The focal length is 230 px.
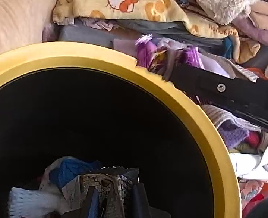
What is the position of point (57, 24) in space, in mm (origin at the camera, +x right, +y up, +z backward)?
(-242, 280, -683)

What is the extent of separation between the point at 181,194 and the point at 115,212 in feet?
0.518

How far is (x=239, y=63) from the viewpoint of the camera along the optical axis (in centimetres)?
90.3

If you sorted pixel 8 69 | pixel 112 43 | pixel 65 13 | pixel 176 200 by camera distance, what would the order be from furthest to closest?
pixel 112 43, pixel 65 13, pixel 176 200, pixel 8 69

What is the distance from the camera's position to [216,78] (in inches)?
5.29

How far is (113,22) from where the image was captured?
72.7cm

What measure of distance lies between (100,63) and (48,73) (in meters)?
0.058

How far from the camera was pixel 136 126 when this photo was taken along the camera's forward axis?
0.935ft

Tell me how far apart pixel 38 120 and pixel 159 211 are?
202 millimetres

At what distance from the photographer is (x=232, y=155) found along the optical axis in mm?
467

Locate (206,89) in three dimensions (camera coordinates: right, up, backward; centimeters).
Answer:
(4.5, 1.3, -13.8)

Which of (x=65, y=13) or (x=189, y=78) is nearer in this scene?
(x=189, y=78)

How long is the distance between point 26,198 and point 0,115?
128 mm

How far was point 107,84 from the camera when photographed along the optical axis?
0.264m

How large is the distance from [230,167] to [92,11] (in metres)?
0.602

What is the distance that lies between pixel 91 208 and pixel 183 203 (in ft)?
0.576

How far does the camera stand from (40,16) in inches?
19.60

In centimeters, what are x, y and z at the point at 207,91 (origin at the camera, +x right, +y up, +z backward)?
(4.6, 1.2, -13.7)

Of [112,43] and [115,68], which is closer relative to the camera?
[115,68]

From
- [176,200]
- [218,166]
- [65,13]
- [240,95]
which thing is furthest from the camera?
[65,13]

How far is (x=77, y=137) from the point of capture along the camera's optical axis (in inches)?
12.20

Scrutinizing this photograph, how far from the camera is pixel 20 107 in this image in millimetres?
215
